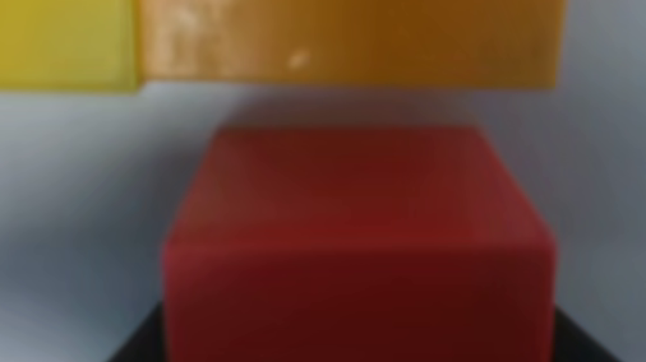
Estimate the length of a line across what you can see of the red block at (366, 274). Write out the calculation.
Physical size ≈ 4.2 cm
Edge pixels: (164, 274), (554, 274)
Size in the image = 554 − 164 = 390 px
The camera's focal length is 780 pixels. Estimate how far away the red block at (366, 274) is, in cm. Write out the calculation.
Depth = focal length × physical size ÷ size in the image = 780 × 4.2 ÷ 390 = 8.4 cm
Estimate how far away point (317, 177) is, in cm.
9.7
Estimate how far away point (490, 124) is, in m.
0.110
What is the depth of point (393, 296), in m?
0.084
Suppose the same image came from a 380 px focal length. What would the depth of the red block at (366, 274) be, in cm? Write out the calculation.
Depth = focal length × physical size ÷ size in the image = 380 × 4.2 ÷ 390 = 4.1 cm
